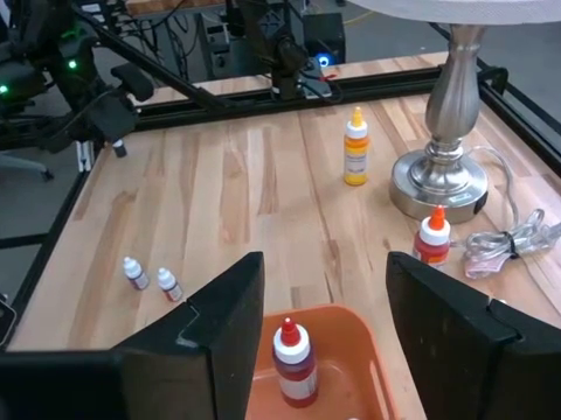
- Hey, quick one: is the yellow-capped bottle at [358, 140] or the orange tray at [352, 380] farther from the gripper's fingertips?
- The yellow-capped bottle.
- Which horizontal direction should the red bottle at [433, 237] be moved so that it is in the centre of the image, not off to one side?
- Left.
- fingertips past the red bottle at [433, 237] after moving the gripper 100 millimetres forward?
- No.
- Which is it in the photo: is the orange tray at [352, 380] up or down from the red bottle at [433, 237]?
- Down.
